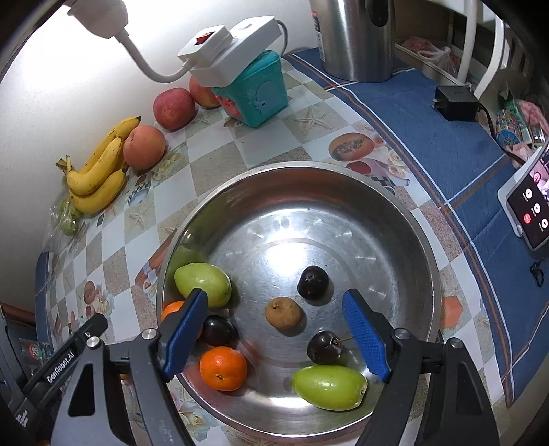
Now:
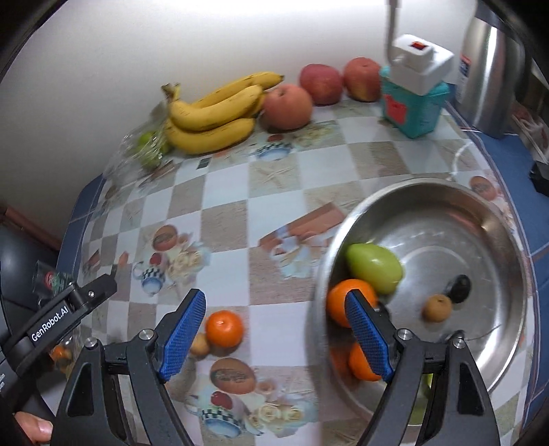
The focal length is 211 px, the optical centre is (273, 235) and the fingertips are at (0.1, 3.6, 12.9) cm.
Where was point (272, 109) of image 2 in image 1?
[128, 157]
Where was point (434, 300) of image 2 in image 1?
[269, 307]
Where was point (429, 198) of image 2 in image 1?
[259, 189]
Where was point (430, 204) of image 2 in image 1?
[264, 195]
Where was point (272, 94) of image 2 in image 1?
[127, 141]
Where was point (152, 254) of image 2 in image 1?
[86, 307]
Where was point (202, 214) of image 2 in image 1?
[103, 267]
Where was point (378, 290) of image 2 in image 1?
[212, 305]
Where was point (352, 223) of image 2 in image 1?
[173, 247]
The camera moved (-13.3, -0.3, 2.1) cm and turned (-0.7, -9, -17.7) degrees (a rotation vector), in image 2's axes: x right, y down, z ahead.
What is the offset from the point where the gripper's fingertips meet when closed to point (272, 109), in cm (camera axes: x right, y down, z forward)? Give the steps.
In image 1: (128, 157)
Lens distortion: too large to triangulate
Estimated depth: about 25.5 cm
Right of the camera: about -0.1 cm
Down from the camera: about -17.5 cm
Offset = (right, down, depth) - fingertips = (-0.1, -17.5, 25.5) - (0.1, 3.6, 12.9) = (-0.2, -21.1, 12.6) cm
Between the fingers? no
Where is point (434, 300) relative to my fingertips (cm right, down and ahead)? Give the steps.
In image 1: (269, 307)
Lens distortion: too large to triangulate
Estimated depth: about 13.5 cm
Right of the camera: about 13.8 cm
Down from the camera: about 5.5 cm
Offset = (right, down, depth) - fingertips = (13.8, 5.5, 13.5) - (0.1, 3.6, 12.9) = (13.7, 1.9, 0.6) cm
Between the fingers? no
